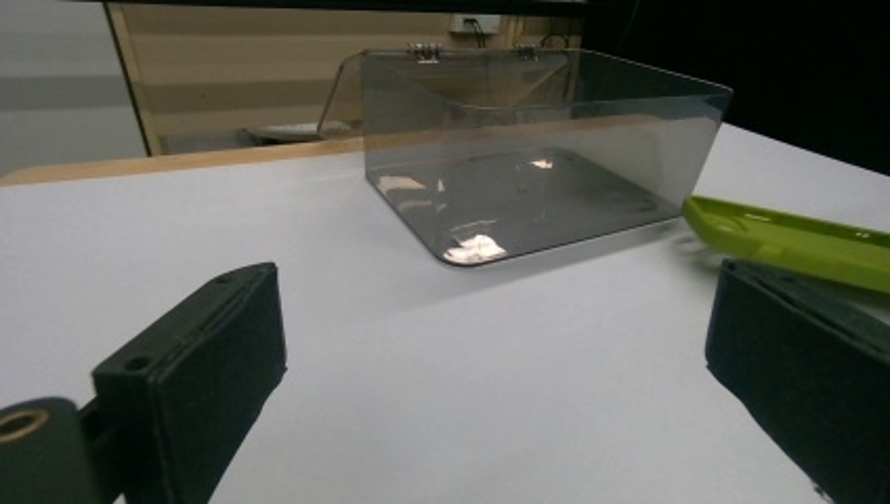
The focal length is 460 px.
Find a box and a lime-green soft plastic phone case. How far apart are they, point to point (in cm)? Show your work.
Box: at (538, 145), depth ≈ 25.3 cm
Lime-green soft plastic phone case: at (817, 255), depth ≈ 26.3 cm
Gap across the image ≈ 17.6 cm
Depth gap = 26.3 − 25.3 = 1.0 cm
Straight-line distance = √(gap across the image² + depth gap²) = √(17.6² + 1.0²) = 17.6 cm
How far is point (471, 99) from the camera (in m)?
0.408
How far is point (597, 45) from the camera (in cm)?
146.2
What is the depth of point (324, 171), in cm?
39.0
